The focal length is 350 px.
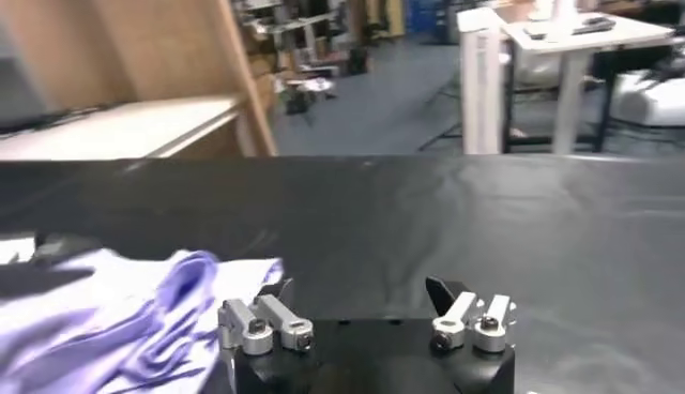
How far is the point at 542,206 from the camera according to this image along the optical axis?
1.449 ft

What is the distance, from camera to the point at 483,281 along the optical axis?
35.4cm

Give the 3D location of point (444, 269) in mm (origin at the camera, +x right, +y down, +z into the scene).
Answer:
(107, 71, 378)

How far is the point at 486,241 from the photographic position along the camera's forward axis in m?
0.406

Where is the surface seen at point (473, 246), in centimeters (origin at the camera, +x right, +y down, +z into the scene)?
(14.6, 5.0, 40.1)

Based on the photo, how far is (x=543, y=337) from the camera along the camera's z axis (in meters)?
0.287

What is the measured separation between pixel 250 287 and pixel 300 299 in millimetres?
62

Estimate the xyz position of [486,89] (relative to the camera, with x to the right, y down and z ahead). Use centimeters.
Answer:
(55.5, -44.6, 137.8)

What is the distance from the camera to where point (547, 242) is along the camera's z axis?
0.384 metres

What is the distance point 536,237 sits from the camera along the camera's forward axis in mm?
395

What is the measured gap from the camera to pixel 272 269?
0.424 m

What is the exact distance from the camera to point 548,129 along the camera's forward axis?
94.99 inches

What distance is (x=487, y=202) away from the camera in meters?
0.473
